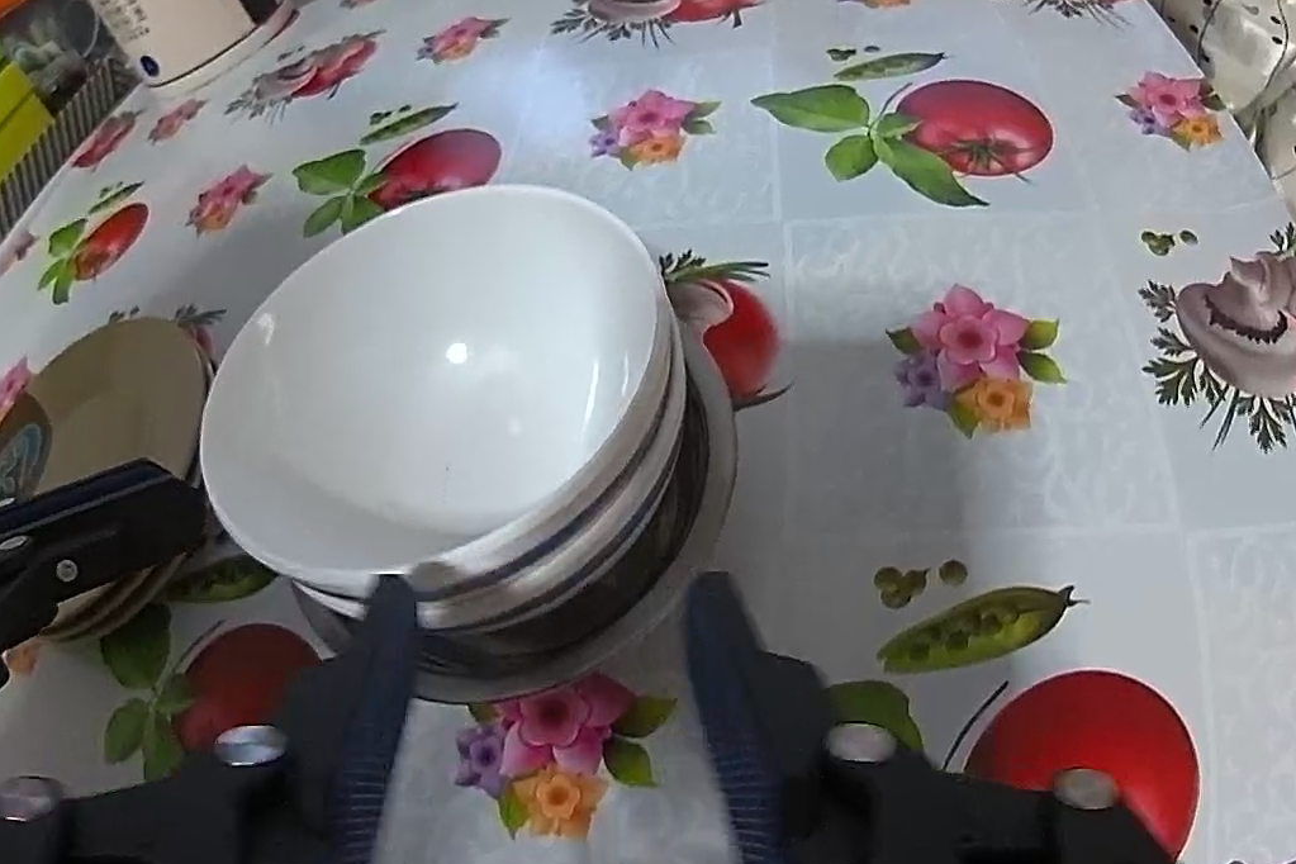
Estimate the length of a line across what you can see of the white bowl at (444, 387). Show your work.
True size ≈ 10.8 cm
Edge pixels: (223, 521), (653, 263)
Apparent size = √((653 - 223)² + (521 - 263)²) = 501 px
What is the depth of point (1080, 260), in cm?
22.4
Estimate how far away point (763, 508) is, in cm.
21.6
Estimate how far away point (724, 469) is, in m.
0.184
